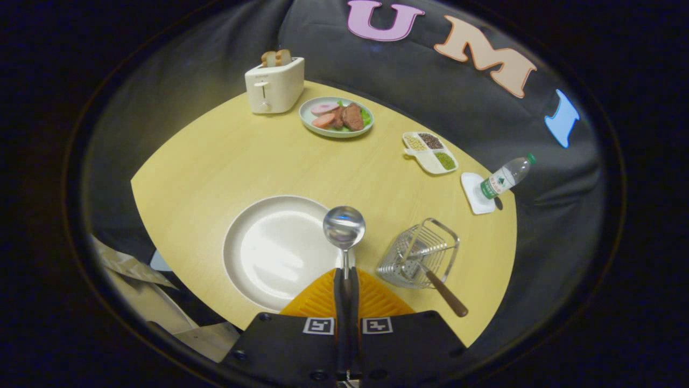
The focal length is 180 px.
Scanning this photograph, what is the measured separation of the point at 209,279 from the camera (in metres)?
0.215

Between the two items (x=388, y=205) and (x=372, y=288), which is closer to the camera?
(x=372, y=288)

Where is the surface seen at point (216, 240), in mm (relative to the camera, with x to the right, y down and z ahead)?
(-244, 84, 255)

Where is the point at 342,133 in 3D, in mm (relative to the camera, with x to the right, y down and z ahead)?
(-12, -184, 395)

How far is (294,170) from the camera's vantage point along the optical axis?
0.358m

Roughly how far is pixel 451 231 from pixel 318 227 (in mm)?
217

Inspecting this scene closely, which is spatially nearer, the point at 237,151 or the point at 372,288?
the point at 372,288

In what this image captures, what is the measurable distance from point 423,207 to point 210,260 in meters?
0.457

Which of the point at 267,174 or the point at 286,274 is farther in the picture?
the point at 267,174

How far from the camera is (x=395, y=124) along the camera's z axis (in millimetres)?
499

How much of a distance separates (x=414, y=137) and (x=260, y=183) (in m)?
0.432

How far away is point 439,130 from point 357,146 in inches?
15.22

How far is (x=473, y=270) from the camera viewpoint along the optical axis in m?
0.309

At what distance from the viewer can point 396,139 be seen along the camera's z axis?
46.0 cm

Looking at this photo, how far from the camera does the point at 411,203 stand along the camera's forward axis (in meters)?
0.365

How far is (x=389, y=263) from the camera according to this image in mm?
249

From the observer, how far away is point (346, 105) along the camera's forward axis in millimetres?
471

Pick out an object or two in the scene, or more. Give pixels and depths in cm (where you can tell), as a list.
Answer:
- silver wire cutlery holder (419, 254)
- clear water bottle (506, 177)
- bench (215, 161): 33.3 cm
- brown wooden handle (439, 288)
- empty round white plate (272, 250): 26.5 cm
- shiny metal spoon (344, 228): 17.2 cm
